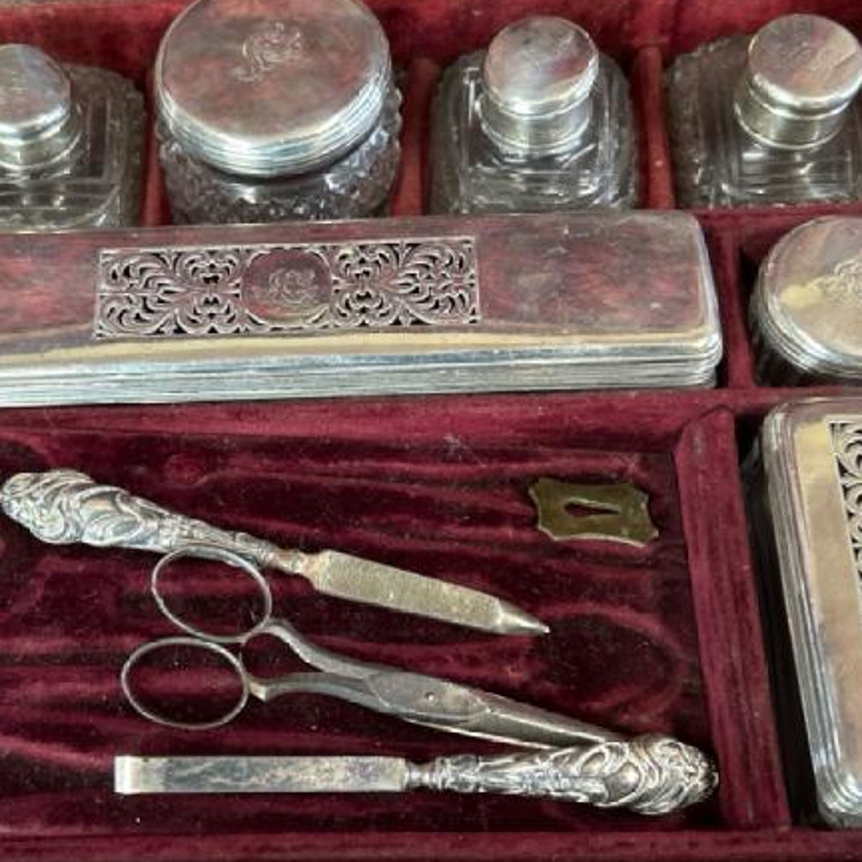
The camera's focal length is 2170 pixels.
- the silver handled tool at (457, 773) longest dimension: 111 mm
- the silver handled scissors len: 93 mm
